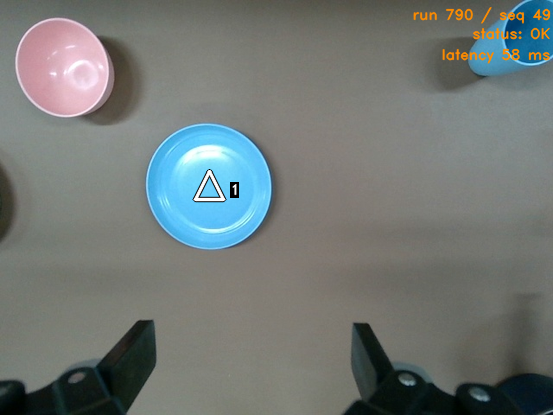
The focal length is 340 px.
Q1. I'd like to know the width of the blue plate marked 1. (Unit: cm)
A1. approx. 19.9 centimetres

